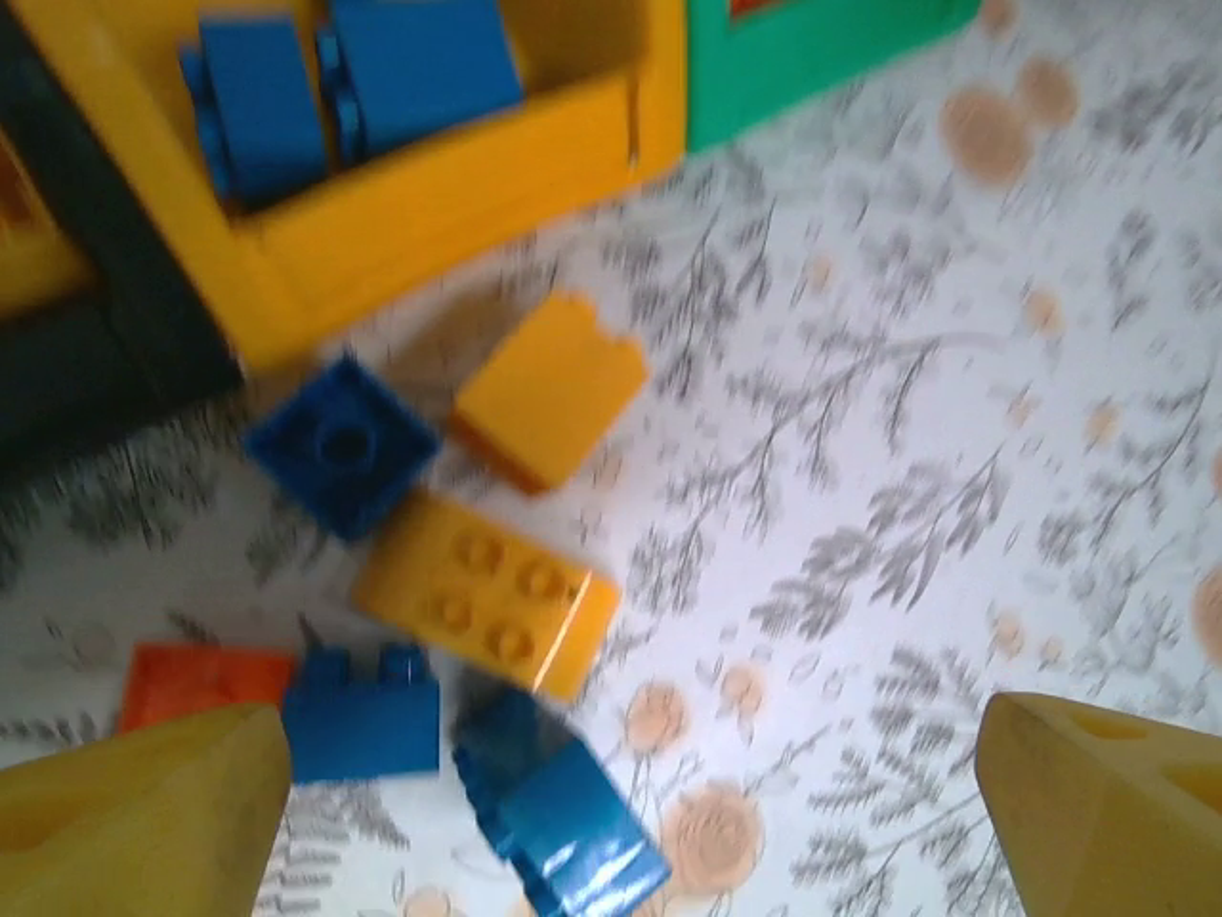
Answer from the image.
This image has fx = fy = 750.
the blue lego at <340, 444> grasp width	3cm.
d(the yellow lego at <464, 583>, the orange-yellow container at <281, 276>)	8cm.
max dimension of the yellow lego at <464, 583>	6cm.
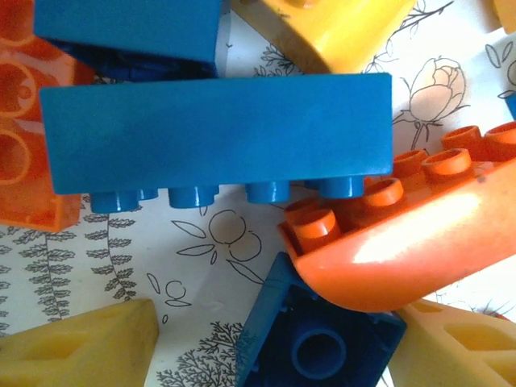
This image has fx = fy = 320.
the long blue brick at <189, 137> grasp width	2cm.
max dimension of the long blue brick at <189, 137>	6cm.
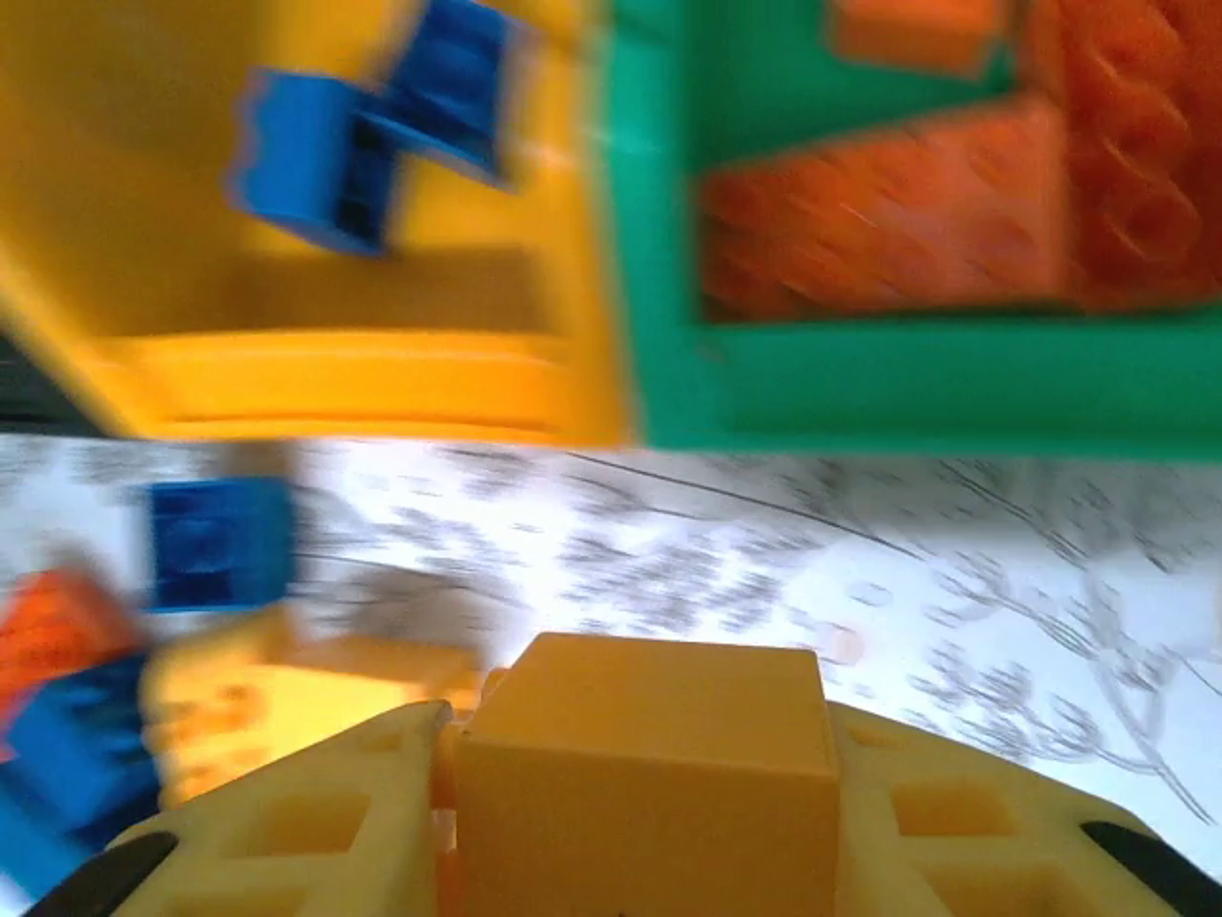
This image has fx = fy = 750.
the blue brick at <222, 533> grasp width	3cm.
